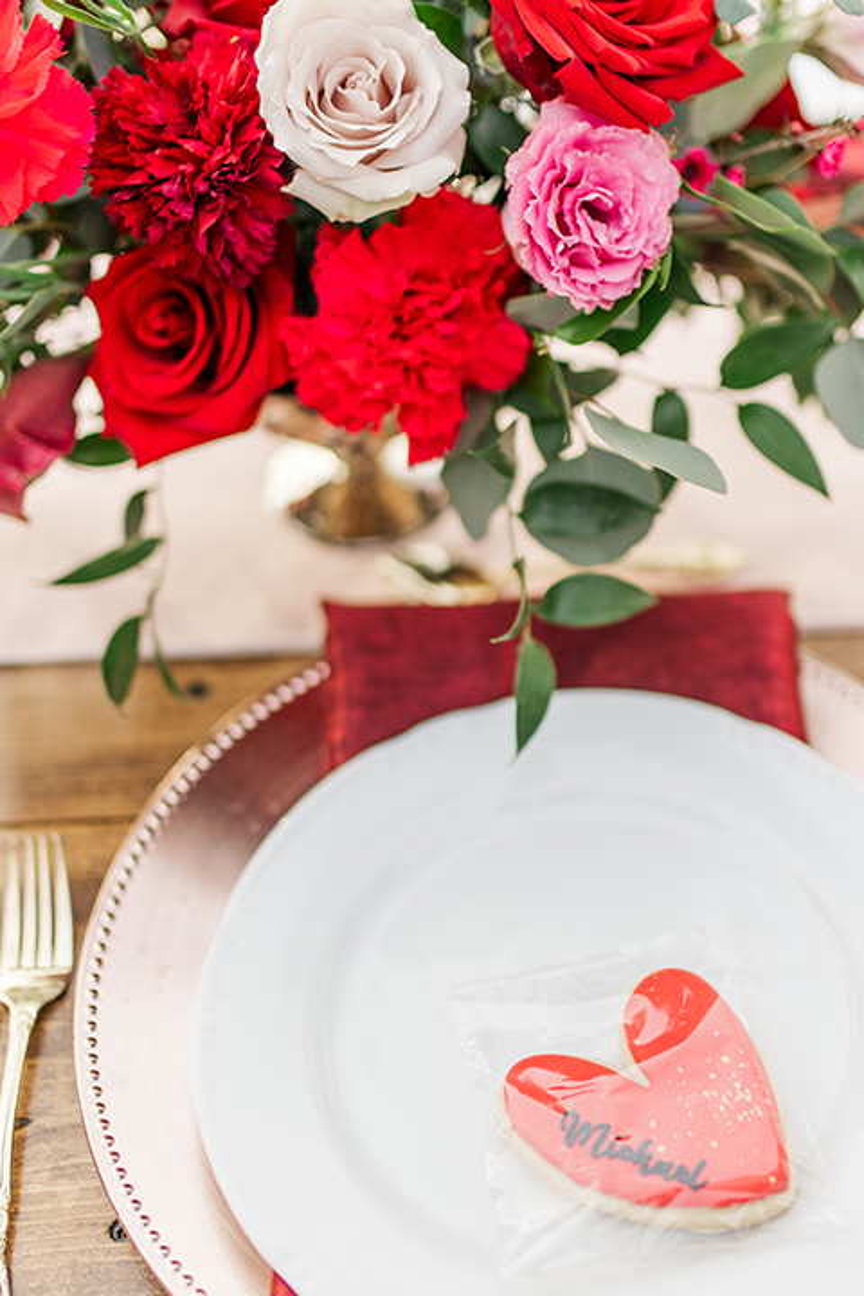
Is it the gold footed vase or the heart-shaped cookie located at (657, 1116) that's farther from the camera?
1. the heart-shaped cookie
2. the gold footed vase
2
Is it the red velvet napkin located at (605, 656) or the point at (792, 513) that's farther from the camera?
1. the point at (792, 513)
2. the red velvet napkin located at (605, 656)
1
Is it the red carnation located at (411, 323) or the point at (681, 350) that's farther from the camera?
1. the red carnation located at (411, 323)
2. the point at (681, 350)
2
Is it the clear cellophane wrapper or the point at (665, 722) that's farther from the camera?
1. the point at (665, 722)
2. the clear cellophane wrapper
1
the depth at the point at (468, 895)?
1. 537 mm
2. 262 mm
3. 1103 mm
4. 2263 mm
1
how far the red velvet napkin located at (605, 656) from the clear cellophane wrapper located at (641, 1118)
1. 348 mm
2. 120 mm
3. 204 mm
3
